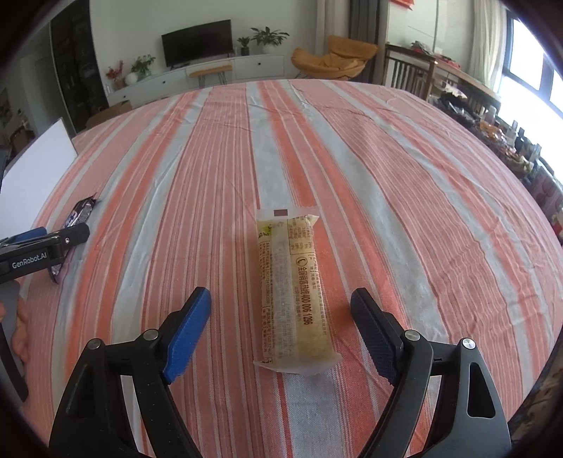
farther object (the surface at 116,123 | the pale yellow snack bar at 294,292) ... the surface at 116,123
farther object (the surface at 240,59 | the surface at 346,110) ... the surface at 240,59
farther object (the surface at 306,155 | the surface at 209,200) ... the surface at 306,155
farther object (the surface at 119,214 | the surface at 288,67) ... the surface at 288,67
